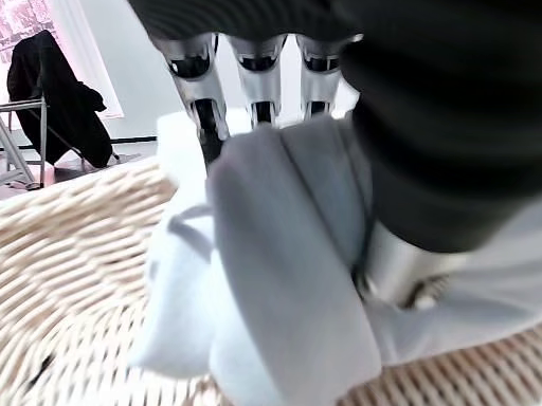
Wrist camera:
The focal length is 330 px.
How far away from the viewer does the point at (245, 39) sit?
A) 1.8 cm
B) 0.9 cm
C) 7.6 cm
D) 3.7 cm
C
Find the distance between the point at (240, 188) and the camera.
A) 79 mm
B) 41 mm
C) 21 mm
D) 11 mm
A
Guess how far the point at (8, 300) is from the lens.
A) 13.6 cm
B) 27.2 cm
A
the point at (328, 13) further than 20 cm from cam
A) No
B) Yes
A
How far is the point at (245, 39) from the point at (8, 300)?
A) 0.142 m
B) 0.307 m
A
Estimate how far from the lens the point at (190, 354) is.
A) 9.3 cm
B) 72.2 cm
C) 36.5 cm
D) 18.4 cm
A
